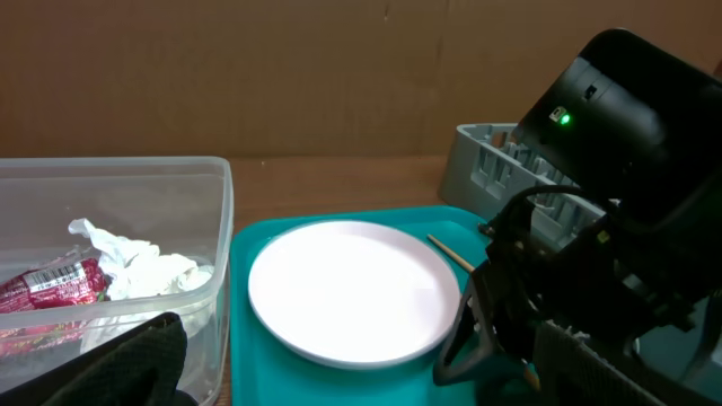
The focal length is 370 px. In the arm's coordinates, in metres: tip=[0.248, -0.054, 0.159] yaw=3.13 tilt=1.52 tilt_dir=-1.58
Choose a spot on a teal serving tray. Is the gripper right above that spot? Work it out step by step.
Teal serving tray: at (276, 379)
Going straight down, the gripper lands: below the image
Offset right in the image ~ -0.042 m
Offset up in the image ~ 0.101 m
Image right, in the arm's axes = (cos(yaw), sin(yaw)) = (cos(3.13), sin(3.13)) = (-1.000, 0.012)
Image up, in the arm's axes = (-sin(yaw), cos(yaw)) = (-0.012, -1.000)
Move = offset right * image right + offset up * image up = -0.042 * (-1.000, 0.012) + 0.101 * (-0.012, -1.000) = (0.041, -0.102) m
Goal = tip + move = (0.248, -0.054) + (0.041, -0.102) = (0.289, -0.156) m
Distance to move = sqrt(0.041**2 + (-0.102)**2) = 0.110 m
Lined up (within 0.02 m)? 0.110 >= 0.02, so no
